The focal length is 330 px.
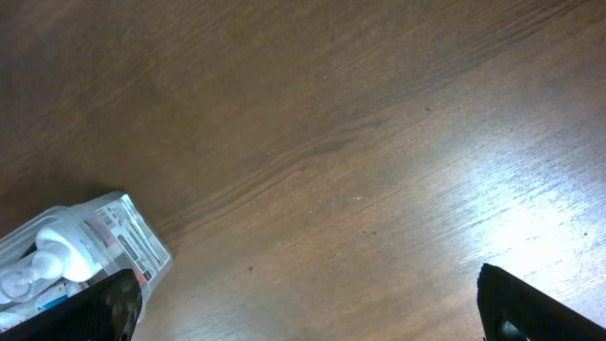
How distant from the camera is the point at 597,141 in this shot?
33.6 centimetres

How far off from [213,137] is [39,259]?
19.0cm

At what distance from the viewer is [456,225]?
36.6 cm

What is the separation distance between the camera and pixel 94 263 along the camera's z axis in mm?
297

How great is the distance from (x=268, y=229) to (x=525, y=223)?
286 millimetres

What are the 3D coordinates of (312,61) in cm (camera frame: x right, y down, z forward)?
(0.9, -11.2, 33.4)

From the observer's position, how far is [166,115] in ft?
1.167

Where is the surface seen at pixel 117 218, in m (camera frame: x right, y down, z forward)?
(-0.199, 0.051, 0.343)

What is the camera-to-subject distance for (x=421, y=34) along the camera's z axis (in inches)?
12.66

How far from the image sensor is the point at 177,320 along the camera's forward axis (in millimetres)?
419

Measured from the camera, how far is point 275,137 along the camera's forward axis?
0.354 m

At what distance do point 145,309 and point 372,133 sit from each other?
0.964 ft

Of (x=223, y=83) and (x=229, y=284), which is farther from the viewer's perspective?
(x=229, y=284)

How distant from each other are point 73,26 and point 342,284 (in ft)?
1.366

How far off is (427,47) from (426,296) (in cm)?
28.0

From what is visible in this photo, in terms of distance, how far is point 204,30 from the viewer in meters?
0.333

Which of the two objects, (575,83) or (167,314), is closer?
(575,83)

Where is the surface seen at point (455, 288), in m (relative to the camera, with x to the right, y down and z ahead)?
(0.179, 0.138, 0.384)

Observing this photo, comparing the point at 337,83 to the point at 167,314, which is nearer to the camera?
the point at 337,83

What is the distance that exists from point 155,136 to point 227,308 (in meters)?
0.229

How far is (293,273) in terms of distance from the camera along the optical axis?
39.2cm
